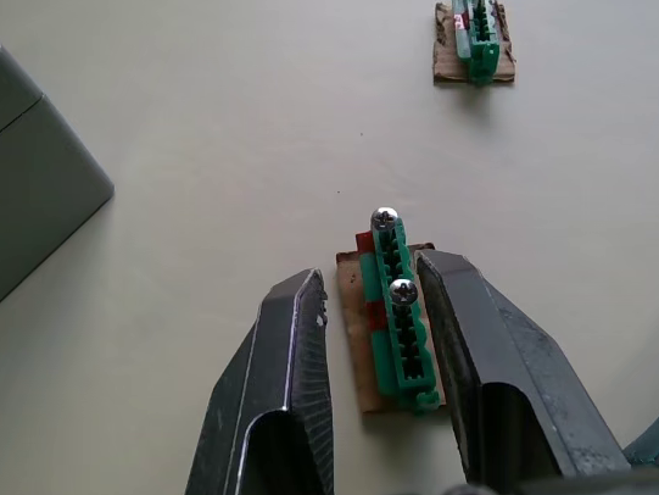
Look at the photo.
**Question:** Taking depth into account, what's the distance between the point at (541, 305) and the point at (425, 240)? (Unit: cm) Just the number.
**Answer:** 3.3

**Question:** From the camera, how far is the small green terminal block near (397, 322)? (Unit: cm) Just the number.
**Answer:** 10.7

**Question:** Which object lies further away from the lens, the point at (641, 441) or the point at (425, 240)?
**Answer:** point at (425, 240)

**Question:** Range to the point at (512, 279)? (Unit: cm) Just the number.
**Answer:** 11.9

**Question:** Farther one, the point at (541, 305) or the point at (464, 173)?
**Answer:** point at (464, 173)

**Question:** What's the depth to the point at (323, 310)? (Unit: cm) Just the number.
**Answer:** 9.9

**Question:** Checking: how far is the point at (20, 99) from my camera right now? (Unit: cm) Just the number.
**Answer:** 11.2

